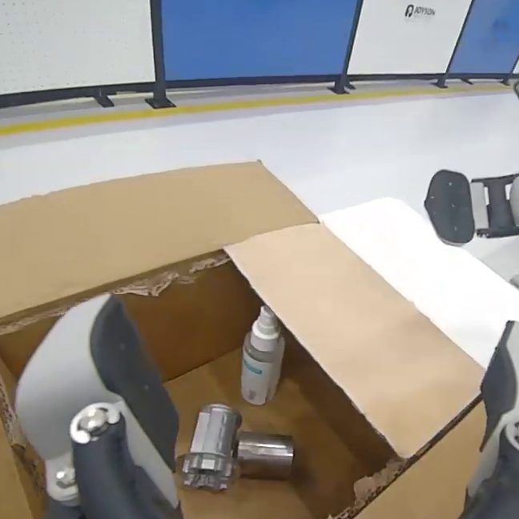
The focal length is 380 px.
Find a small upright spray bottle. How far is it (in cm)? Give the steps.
Position in the image: (259, 366)
Opposite edges: (242, 352), (282, 358)
Size in pixels = sqrt((282 - 242)^2 + (358 - 352)^2) = 40 px
Actual size: about 3.8 cm
Distance = focal length * actual size / size in pixels = 380 * 3.8 / 40 = 36.1 cm
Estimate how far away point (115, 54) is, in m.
1.945
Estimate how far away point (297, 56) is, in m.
2.625
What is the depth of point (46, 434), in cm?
7.7
